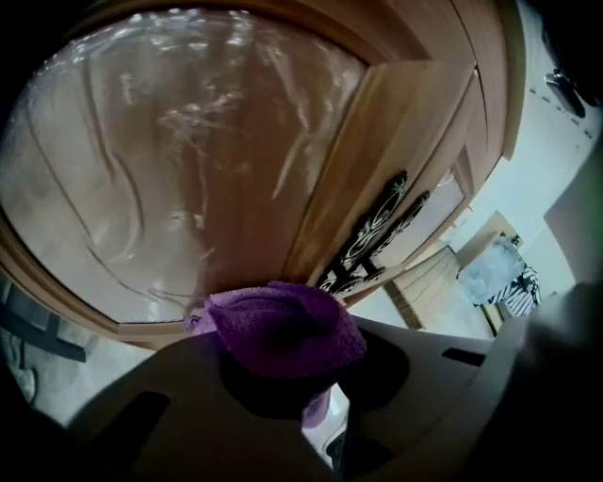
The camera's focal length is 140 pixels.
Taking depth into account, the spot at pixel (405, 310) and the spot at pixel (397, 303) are 6.4 centimetres apart.
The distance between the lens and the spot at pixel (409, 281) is 78.9 centimetres.
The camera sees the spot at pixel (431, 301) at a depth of 74.3 centimetres.
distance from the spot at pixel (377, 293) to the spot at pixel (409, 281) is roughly 24.2 centimetres
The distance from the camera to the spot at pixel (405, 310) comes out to 68.9 centimetres.
